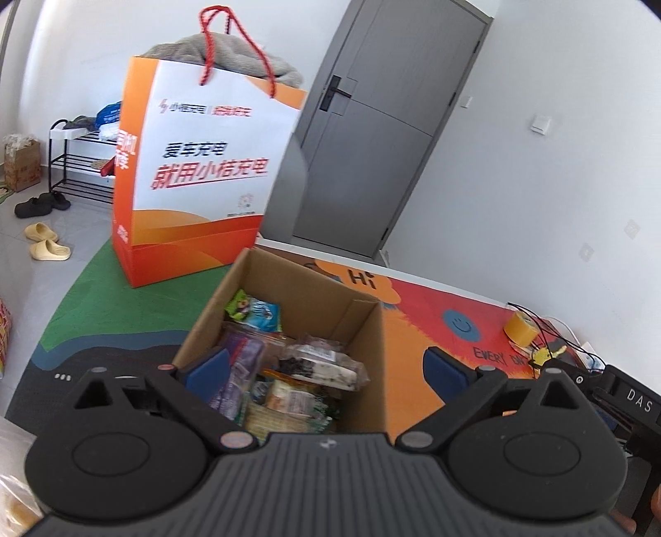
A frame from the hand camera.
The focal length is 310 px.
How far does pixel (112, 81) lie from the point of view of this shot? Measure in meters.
1.25
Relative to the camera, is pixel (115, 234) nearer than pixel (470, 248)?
Yes
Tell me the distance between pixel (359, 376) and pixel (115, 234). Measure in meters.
0.34
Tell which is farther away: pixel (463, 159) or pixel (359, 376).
pixel (463, 159)
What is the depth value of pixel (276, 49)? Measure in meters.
1.37
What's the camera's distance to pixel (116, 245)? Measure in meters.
0.34
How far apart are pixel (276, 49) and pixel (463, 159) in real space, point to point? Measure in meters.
1.22
